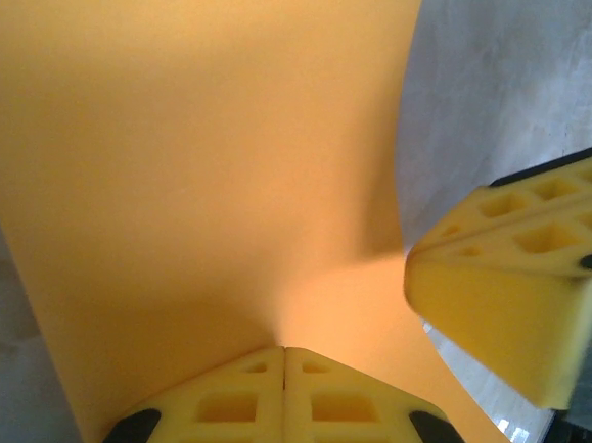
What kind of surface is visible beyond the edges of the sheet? A pale grey, slightly mottled surface
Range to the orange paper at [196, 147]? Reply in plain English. The distance from the camera to the orange paper at [196, 147] is 6.9 centimetres.
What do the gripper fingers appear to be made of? They appear to be made of moulded or printed plastic.
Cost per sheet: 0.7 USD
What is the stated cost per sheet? 0.7 USD
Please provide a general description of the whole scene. The photo looks closely upon a smooth orange sheet that fills much of the view and rests over a pale grey surface. Yellow gripper fingers with recessed openings and black parts are visible at the bottom edge, and a similar yellow piece appears at the right. Soft shadows fall across the sheet.
